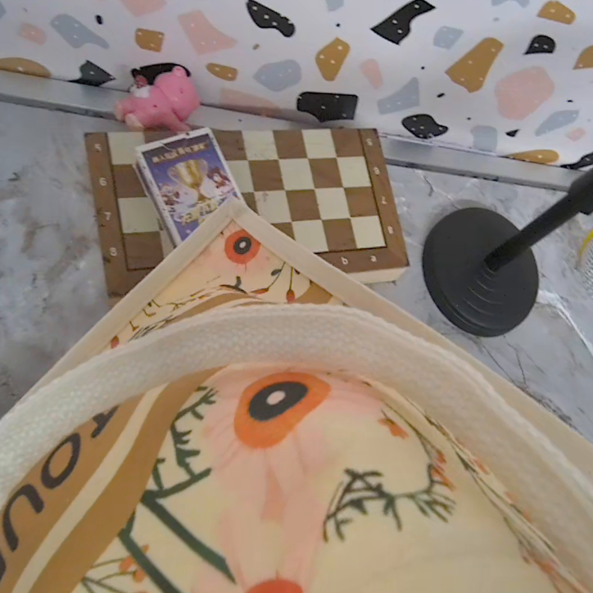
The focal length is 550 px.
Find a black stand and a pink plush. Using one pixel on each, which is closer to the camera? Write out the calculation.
Black stand: at (482, 269), depth ≈ 49.0 cm
Pink plush: at (159, 105), depth ≈ 42.7 cm
Comparison: 42.7 < 49.0
Closer to the camera: pink plush
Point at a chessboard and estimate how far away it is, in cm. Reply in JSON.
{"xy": [312, 177], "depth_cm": 44.0}
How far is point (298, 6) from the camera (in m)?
0.40
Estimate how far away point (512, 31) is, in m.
0.43
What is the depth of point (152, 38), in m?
0.42
